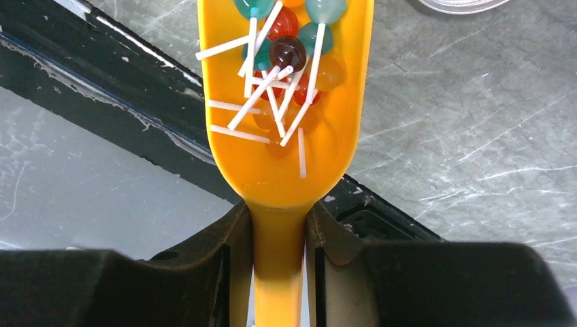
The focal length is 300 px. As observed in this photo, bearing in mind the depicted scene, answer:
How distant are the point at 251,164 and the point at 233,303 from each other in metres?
0.054

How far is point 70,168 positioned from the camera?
31.9 centimetres

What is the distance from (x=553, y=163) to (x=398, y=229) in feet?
0.489

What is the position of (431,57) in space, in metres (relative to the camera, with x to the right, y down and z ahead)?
(0.092, -0.070, 0.196)

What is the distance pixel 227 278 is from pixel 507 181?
0.936 feet

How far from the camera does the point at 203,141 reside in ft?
0.887

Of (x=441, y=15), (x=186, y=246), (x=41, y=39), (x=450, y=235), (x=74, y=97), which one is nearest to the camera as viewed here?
(x=186, y=246)

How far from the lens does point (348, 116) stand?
0.366 feet

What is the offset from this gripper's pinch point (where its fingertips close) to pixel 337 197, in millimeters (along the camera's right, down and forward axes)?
(51, 18, 158)

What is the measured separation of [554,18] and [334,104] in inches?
6.31

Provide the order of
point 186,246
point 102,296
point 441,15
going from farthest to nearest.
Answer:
point 441,15
point 186,246
point 102,296

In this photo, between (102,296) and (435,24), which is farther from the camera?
(435,24)

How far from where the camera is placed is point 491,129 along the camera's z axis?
23.0 cm

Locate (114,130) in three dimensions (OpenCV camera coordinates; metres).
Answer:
(-0.164, -0.029, 0.268)

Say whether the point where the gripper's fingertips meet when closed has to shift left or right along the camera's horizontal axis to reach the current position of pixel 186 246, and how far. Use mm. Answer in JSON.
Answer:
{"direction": "left", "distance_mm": 24}

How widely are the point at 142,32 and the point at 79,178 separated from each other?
212 millimetres

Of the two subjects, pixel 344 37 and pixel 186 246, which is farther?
pixel 344 37

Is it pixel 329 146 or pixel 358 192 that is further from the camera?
pixel 358 192

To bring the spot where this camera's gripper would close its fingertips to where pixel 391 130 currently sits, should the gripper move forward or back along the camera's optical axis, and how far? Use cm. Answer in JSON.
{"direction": "forward", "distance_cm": 9.2}

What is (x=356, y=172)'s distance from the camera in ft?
0.917

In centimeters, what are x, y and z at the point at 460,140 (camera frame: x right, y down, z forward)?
(13.7, -1.8, 24.1)

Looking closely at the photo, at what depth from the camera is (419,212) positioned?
0.312m

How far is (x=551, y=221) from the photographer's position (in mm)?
300

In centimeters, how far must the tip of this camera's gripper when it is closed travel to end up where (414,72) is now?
13.3

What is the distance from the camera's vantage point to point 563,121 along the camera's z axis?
21.8 centimetres

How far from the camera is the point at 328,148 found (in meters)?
0.119

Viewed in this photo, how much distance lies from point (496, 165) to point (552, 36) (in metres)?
0.111
